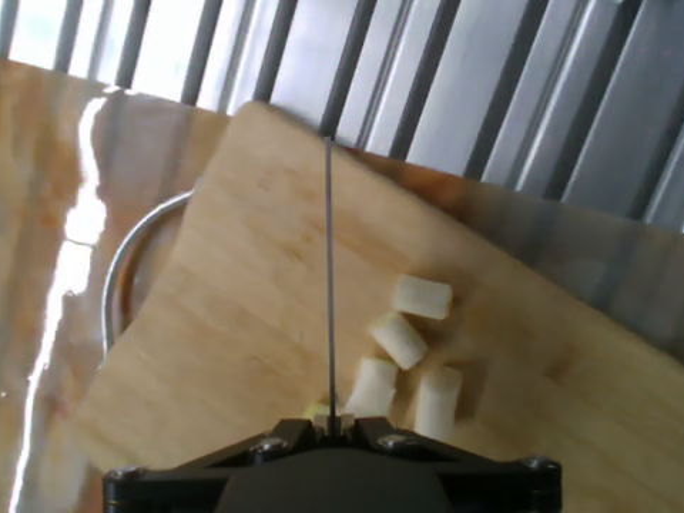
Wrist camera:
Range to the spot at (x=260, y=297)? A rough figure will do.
34 centimeters
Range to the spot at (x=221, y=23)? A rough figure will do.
34 centimeters
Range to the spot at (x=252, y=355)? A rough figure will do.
35 centimeters
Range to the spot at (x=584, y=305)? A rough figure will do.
31 centimeters
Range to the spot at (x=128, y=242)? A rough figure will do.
36 centimeters
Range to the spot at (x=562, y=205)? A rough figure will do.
32 centimeters
